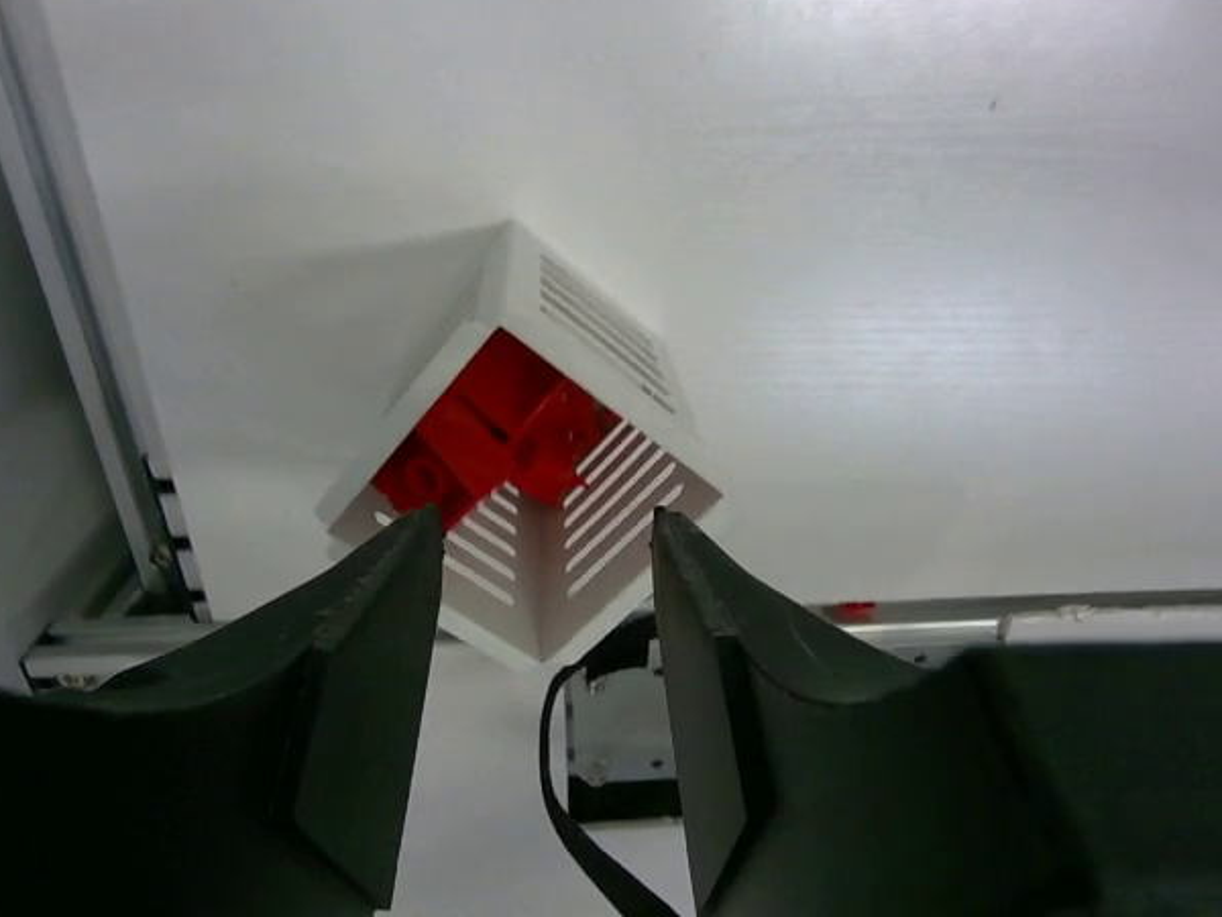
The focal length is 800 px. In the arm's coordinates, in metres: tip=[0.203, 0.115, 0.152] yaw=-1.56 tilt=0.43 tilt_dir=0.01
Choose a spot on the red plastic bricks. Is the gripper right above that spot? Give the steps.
Red plastic bricks: pixel (502, 430)
Spot straight below the gripper: (553, 363)
Error right in the image ≈ -0.015 m
Error up in the image ≈ -0.019 m
Image right, in the arm's axes = (cos(yaw), sin(yaw)) = (cos(-1.56), sin(-1.56)) = (0.011, -1.000)
Image up, in the arm's axes = (-sin(yaw), cos(yaw)) = (1.000, 0.011)
Move = error right × image right + error up × image up = -0.015 × (0.011, -1.000) + (-0.019) × (1.000, 0.011) = (-0.019, 0.015) m
Target = tip + move = (0.203, 0.115) + (-0.019, 0.015) = (0.184, 0.130) m
Distance to move = √((-0.019)² + 0.015²) = 0.024 m
Lined up (within 0.02 m)? 0.024 ≥ 0.02, so no
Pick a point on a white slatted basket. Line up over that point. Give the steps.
White slatted basket: pixel (614, 339)
Spot straight below the gripper: (553, 363)
Error right in the image ≈ 0.018 m
Error up in the image ≈ 0.000 m
Image right, in the arm's axes = (cos(yaw), sin(yaw)) = (cos(-1.56), sin(-1.56)) = (0.011, -1.000)
Image up, in the arm's axes = (-sin(yaw), cos(yaw)) = (1.000, 0.011)
Move = error right × image right + error up × image up = 0.018 × (0.011, -1.000) + 0.000 × (1.000, 0.011) = (0.000, -0.018) m
Target = tip + move = (0.203, 0.115) + (0.000, -0.018) = (0.203, 0.097) m
Distance to move = √(0.000² + (-0.018)²) = 0.018 m
Lined up already (within 0.02 m)? 0.018 < 0.02, so yes
